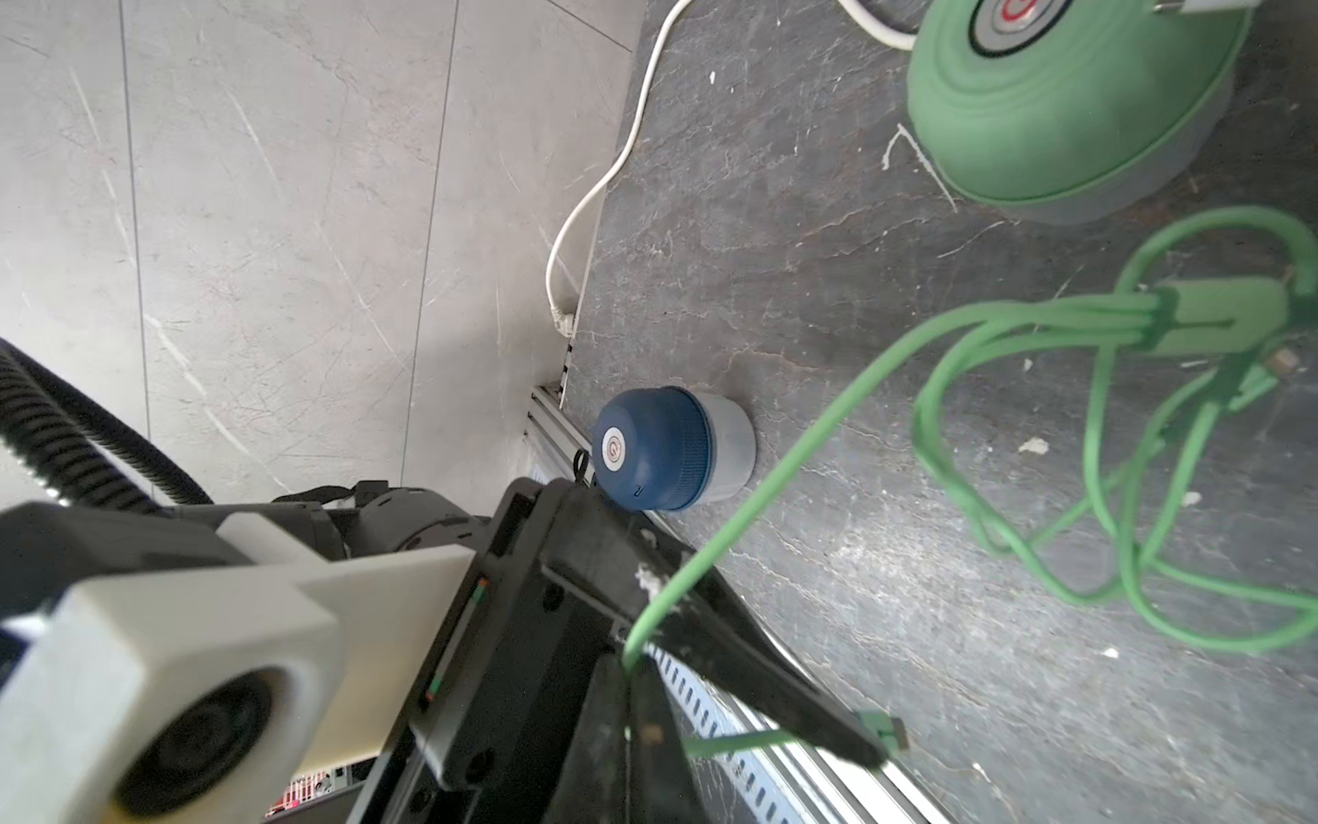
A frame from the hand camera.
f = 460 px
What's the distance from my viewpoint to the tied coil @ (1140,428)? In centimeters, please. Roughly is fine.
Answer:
Estimated at 20 centimeters.
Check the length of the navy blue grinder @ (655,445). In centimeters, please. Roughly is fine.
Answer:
It's 13 centimeters long.
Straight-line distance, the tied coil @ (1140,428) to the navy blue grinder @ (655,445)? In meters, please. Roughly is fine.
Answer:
My estimate is 0.24 meters.
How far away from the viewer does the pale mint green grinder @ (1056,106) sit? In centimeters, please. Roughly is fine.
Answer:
The depth is 14 centimeters.
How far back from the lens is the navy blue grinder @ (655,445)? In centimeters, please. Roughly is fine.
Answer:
I'd estimate 32 centimeters.
